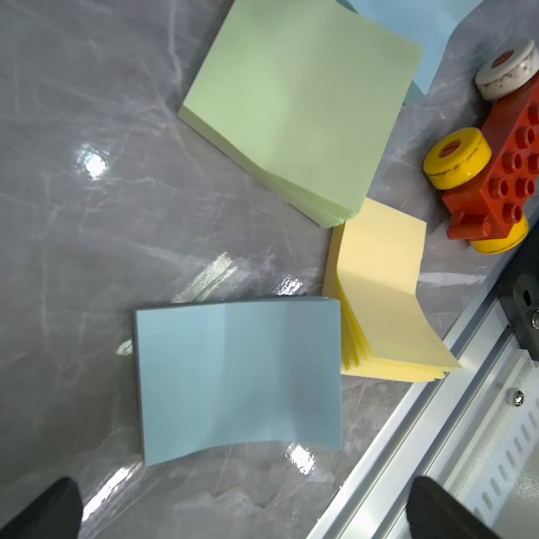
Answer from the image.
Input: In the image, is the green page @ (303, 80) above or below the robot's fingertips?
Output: above
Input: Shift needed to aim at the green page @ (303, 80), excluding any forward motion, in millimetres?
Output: right: 23 mm / up: 100 mm
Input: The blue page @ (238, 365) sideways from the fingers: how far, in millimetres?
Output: left: 3 mm
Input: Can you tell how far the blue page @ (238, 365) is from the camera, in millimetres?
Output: 132 mm
